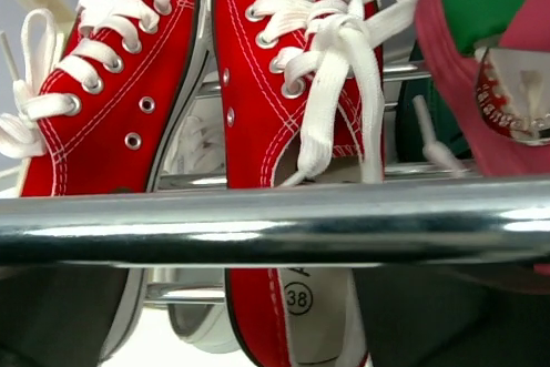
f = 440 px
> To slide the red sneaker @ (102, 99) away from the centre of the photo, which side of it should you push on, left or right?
right
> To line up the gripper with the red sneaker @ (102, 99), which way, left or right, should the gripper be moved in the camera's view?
left
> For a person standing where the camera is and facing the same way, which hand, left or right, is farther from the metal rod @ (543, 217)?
left
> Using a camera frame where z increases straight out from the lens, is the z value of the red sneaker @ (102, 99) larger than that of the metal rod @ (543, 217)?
yes
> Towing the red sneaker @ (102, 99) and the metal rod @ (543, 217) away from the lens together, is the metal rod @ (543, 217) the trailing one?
yes
